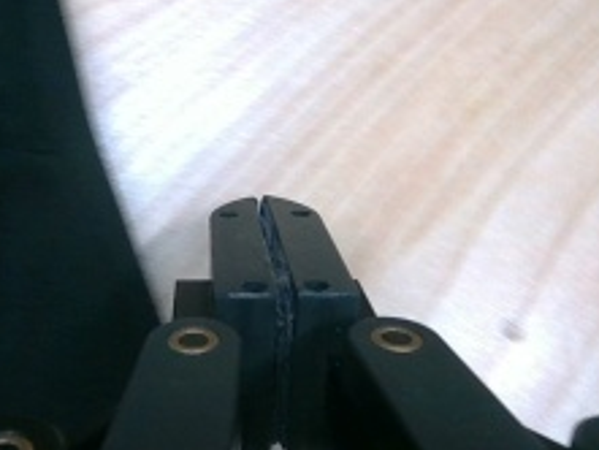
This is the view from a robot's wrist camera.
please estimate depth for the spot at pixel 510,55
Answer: 144 mm, roughly.
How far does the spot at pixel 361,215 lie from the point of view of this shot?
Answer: The camera is 122 mm from the spot at pixel 361,215.
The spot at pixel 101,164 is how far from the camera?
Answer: Approximately 113 mm.
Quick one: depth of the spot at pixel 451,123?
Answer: It's about 134 mm away.
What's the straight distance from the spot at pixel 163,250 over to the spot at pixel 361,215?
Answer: Around 41 mm.
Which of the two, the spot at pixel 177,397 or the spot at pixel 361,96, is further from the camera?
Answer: The spot at pixel 361,96, I'd say.
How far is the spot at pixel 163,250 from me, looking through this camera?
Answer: About 109 mm from the camera.
